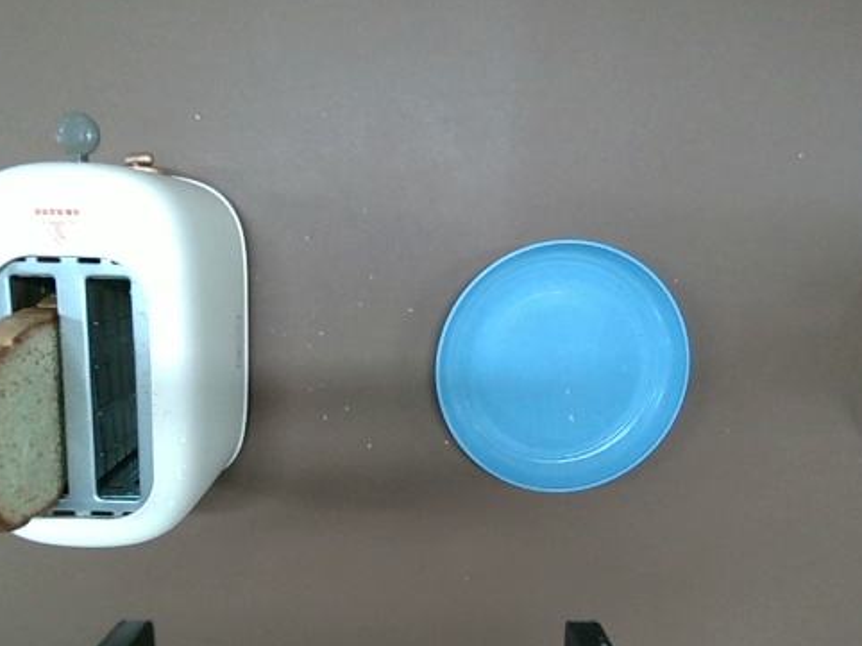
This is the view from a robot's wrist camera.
Comparing the bread slice seen at x=0, y=383 with the blue plate, the nearer to the camera is the bread slice.
Side to side, the width of the blue plate is about 19.7cm.
The distance from the camera to the toaster comes out to 37.8cm.
